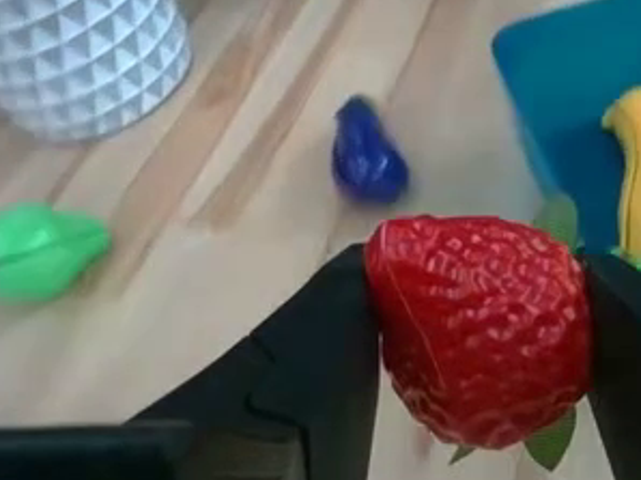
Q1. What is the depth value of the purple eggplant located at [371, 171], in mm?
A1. The camera is 338 millimetres from the purple eggplant located at [371, 171].

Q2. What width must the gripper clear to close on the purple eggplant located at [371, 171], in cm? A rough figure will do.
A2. It's about 3 centimetres across.

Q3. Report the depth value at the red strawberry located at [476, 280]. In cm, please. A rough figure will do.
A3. Approximately 9 centimetres.

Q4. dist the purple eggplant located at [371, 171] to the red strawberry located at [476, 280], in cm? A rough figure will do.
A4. ~25 centimetres

